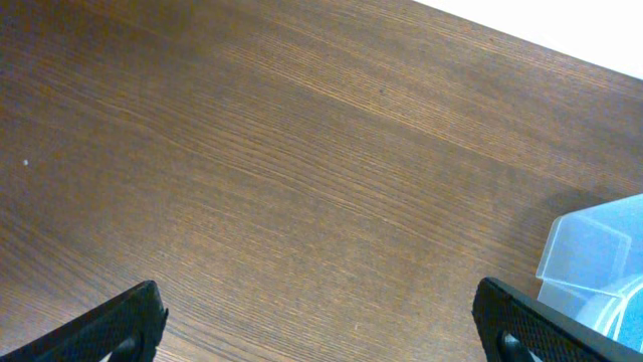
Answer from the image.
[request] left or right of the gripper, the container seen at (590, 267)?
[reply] right
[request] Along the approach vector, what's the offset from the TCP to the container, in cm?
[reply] 17
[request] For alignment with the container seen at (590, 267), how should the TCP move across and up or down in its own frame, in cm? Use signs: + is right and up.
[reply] (25, -14)
